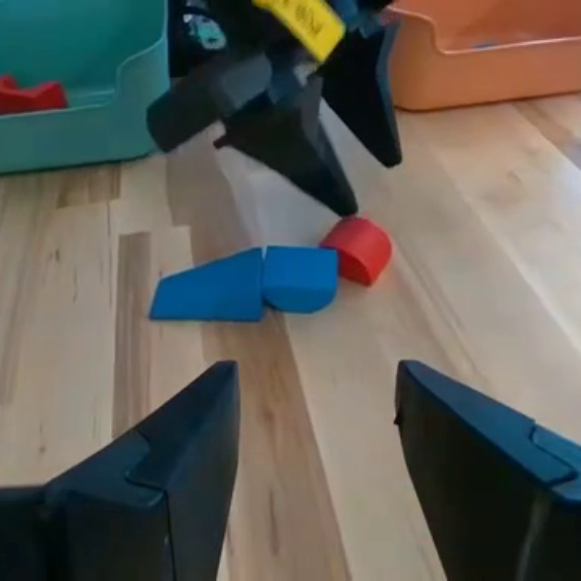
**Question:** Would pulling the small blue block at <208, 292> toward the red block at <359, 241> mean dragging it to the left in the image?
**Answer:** No.

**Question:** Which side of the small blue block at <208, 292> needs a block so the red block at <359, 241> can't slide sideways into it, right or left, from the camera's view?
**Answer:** Right.

